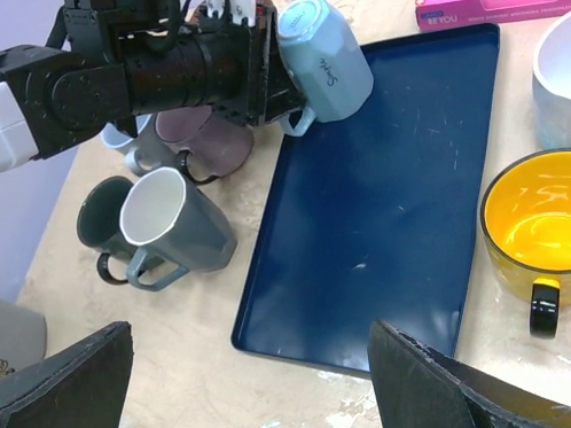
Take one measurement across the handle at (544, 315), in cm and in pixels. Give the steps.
Real span ≈ 3.7 cm
Edge pixels: (544, 279), (544, 337)
Span in the image = 337 - 279 = 58 px
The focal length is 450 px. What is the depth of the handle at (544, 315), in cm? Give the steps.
Distance = focal length · real span / span in the image = 450 · 3.7 / 58 = 28.7 cm
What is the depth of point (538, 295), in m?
0.278
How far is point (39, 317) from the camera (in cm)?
63.5
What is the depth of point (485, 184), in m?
0.396
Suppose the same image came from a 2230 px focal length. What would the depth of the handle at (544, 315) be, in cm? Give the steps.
Distance = focal length · real span / span in the image = 2230 · 3.7 / 58 = 142.3 cm
